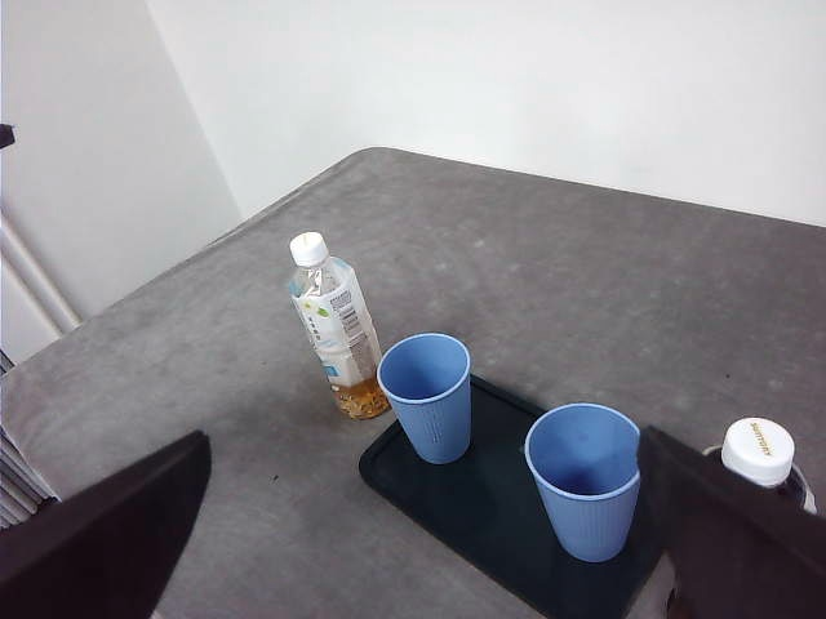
**Question:** What would you say the width of the pale bottle is? Measure in mm. Roughly is fine. Digits only.
**Answer:** 62

**Question:** how far apart the pale bottle at column 333, row 329 and the tray at column 491, row 517
Measure in mm. Roughly is fine. Digits only.
**Answer:** 217

**Question:** Say the depth of the pale bottle. Measure in mm. Roughly is fine. Digits only.
**Answer:** 537

